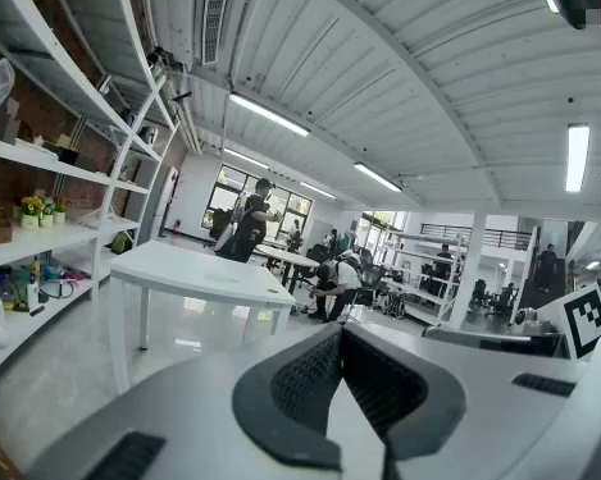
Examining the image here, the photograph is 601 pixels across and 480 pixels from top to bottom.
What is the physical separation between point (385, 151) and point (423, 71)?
1.813 metres

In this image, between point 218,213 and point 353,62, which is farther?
point 218,213

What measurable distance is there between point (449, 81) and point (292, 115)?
2284 mm

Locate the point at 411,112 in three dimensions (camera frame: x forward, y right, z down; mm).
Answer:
(1842, 1321, -1603)

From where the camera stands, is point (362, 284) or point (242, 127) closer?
point (362, 284)

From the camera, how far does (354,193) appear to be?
474.6 cm

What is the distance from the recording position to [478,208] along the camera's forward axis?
9.723ft

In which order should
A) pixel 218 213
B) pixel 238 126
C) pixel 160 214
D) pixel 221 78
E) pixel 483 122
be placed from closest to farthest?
pixel 483 122 → pixel 221 78 → pixel 160 214 → pixel 238 126 → pixel 218 213

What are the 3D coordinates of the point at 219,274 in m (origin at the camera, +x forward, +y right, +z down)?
(0.984, -0.417, 0.178)

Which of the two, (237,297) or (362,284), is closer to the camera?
(237,297)

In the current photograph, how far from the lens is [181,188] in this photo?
5.234m

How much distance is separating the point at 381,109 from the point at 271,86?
1.577 m

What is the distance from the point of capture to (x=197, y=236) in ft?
18.010

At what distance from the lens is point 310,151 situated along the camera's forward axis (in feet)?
13.107

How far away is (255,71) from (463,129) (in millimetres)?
2746

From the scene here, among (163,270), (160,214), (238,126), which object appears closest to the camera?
(163,270)

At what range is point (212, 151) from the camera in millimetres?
5247

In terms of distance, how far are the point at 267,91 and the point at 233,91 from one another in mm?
597

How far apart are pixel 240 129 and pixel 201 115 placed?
958 mm

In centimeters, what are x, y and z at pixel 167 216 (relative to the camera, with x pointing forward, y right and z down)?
(471.8, -350.5, -56.0)

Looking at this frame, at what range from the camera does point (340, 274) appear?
2.366 m

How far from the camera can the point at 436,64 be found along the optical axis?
1.094 meters

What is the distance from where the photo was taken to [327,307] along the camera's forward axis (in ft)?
9.462
